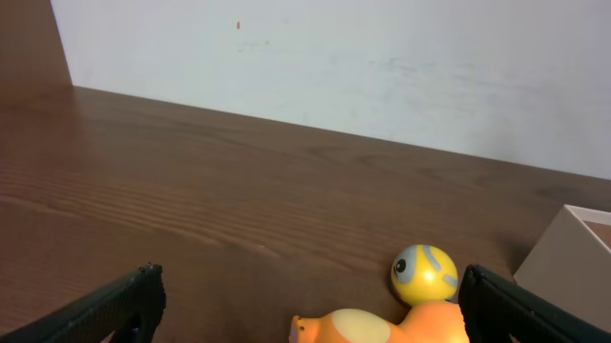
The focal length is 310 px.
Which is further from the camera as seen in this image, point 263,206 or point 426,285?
point 263,206

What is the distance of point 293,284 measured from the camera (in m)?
0.298

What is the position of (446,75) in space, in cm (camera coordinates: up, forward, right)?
(16.9, 53.7, 24.1)

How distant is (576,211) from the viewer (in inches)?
10.50

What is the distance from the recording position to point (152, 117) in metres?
0.573

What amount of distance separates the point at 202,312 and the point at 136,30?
0.550m

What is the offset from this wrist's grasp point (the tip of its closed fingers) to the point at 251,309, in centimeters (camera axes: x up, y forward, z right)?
(-8.6, 17.5, -4.8)

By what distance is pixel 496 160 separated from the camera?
1.979 feet

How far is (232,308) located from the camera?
10.58 inches

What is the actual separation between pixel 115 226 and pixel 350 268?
0.257m

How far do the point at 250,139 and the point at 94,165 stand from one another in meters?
0.233

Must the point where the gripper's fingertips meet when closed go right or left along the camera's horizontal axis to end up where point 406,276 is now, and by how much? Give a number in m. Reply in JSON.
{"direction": "right", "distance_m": 0.087}

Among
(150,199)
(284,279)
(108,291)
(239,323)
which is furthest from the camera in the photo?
(150,199)

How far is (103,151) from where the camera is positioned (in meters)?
0.452

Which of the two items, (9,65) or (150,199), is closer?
(150,199)

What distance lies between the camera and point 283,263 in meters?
0.318

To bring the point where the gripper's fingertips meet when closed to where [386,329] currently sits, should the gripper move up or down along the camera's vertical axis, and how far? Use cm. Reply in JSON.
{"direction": "down", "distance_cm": 6.8}

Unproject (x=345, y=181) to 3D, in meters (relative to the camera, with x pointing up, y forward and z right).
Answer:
(-0.013, 0.468, 0.056)

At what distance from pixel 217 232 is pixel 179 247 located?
41mm

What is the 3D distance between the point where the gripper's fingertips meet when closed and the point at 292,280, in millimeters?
220

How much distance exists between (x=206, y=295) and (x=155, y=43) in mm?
510

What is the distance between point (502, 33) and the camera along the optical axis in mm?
493

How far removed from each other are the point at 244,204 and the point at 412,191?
0.249 m

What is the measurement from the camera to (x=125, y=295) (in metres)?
0.077

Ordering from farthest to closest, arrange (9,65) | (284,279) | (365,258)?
1. (9,65)
2. (365,258)
3. (284,279)

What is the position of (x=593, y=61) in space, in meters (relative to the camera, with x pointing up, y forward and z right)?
(0.180, 0.496, 0.461)

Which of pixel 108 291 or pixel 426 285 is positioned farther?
pixel 426 285
